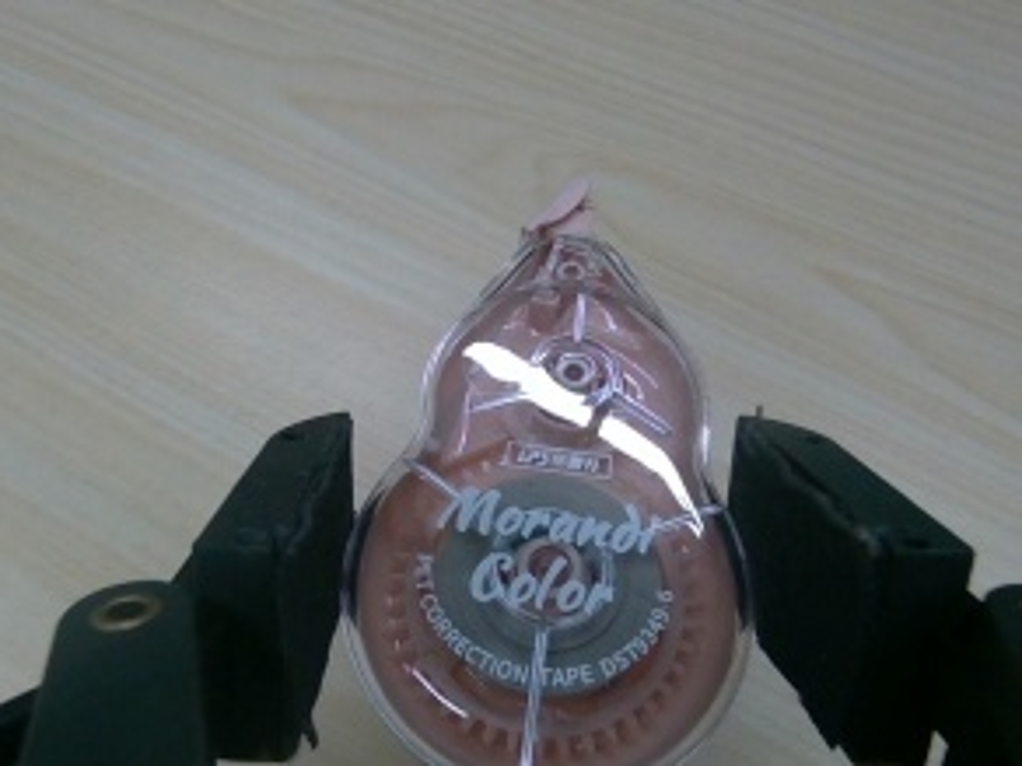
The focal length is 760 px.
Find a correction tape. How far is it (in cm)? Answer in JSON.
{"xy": [551, 634], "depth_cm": 7.8}
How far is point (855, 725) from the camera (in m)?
0.072
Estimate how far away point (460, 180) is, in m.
0.214
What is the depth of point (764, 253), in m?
0.208
